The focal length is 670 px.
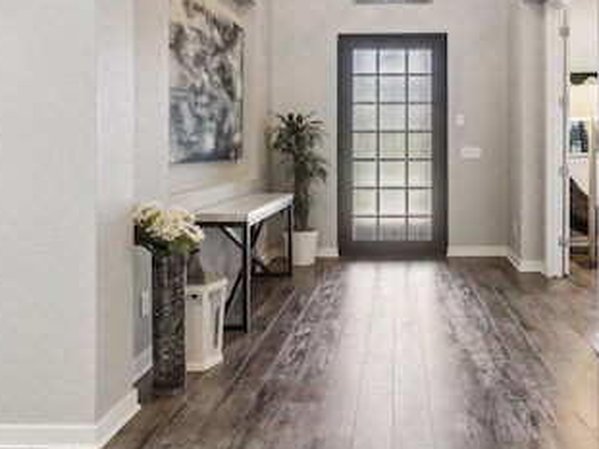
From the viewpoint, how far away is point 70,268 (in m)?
2.63

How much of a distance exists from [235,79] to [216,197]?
112cm

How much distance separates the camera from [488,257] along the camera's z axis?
255 inches

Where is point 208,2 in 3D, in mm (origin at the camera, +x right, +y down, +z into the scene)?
(-626, -1551, 4708)

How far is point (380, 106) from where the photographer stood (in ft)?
21.7

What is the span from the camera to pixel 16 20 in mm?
2561

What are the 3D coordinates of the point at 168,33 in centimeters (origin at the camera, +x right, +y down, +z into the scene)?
(-72, -106, 377)

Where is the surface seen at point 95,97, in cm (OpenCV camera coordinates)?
(-74, -47, 256)

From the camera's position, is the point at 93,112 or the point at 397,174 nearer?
the point at 93,112

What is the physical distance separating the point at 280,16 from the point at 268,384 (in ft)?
14.4

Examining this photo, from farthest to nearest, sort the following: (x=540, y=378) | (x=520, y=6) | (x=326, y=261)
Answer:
(x=326, y=261) > (x=520, y=6) > (x=540, y=378)

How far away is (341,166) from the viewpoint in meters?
6.73

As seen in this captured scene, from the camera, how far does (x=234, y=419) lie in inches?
111

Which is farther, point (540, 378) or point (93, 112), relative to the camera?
point (540, 378)

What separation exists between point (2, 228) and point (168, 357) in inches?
35.6

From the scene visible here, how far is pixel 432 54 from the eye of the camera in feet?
21.3

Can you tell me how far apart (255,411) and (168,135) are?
169cm

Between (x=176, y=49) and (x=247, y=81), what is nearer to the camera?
(x=176, y=49)

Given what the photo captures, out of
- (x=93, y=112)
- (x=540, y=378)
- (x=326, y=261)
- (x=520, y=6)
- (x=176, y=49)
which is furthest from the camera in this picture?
(x=326, y=261)

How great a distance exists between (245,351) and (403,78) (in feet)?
12.3

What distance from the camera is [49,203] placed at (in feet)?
8.55

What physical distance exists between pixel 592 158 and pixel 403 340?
3511mm

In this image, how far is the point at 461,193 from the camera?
6524mm
